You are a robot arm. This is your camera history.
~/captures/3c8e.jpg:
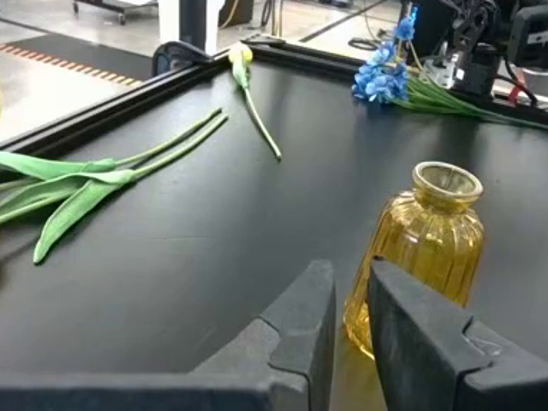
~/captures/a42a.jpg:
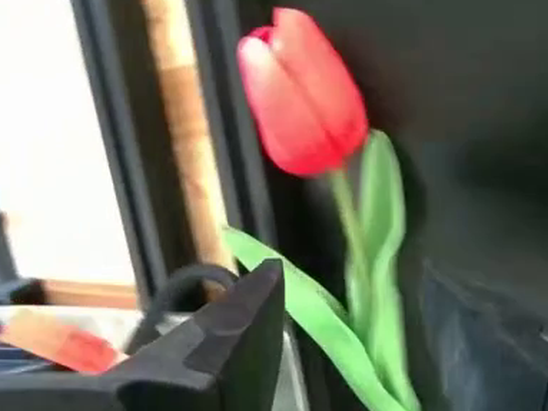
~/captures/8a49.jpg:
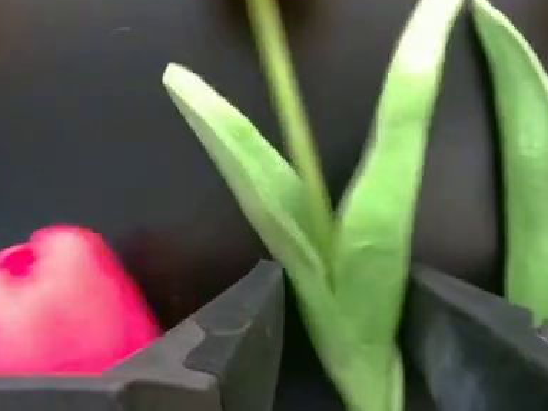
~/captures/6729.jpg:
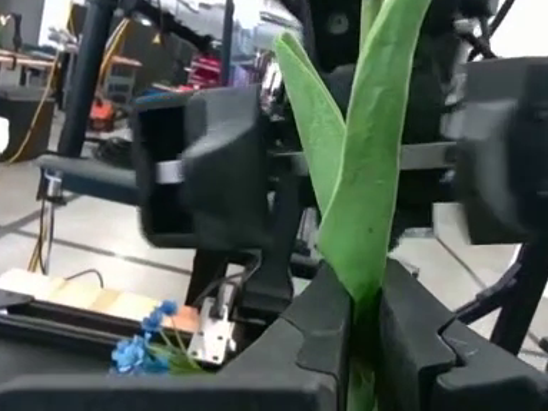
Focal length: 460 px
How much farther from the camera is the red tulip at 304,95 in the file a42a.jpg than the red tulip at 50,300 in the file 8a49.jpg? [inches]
2 inches
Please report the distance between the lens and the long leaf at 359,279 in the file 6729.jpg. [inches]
About 4 inches
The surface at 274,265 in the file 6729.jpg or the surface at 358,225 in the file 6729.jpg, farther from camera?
The surface at 274,265 in the file 6729.jpg
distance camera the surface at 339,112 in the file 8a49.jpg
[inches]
About 4 inches
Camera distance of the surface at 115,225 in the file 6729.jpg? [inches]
About 135 inches
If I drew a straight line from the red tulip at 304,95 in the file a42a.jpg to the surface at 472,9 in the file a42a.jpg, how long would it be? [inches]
About 2 inches
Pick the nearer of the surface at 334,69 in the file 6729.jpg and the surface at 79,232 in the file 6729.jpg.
The surface at 334,69 in the file 6729.jpg
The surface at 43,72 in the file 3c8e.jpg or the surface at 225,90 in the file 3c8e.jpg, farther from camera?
The surface at 43,72 in the file 3c8e.jpg
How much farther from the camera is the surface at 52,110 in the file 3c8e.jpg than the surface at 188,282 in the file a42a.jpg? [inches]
92 inches
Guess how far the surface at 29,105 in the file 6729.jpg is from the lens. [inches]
About 160 inches
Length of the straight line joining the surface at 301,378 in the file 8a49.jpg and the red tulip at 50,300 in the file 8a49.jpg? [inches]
About 2 inches
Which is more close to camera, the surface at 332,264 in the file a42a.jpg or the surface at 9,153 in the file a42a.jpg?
The surface at 332,264 in the file a42a.jpg
